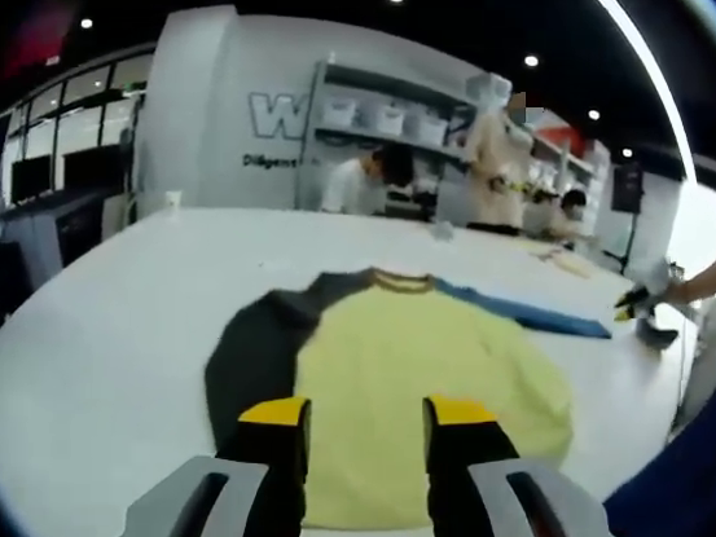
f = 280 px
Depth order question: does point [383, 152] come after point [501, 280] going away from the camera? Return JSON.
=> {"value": true}
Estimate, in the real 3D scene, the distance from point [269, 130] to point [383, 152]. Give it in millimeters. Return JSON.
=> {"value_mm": 1512}
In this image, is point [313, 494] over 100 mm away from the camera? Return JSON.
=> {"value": true}
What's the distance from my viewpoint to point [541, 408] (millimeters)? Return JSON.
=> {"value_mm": 237}
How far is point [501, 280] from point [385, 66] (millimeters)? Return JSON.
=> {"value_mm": 2758}
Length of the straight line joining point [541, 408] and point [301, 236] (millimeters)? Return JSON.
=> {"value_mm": 685}
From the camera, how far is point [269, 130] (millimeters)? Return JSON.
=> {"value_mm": 2351}
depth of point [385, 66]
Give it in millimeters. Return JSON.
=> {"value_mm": 2339}
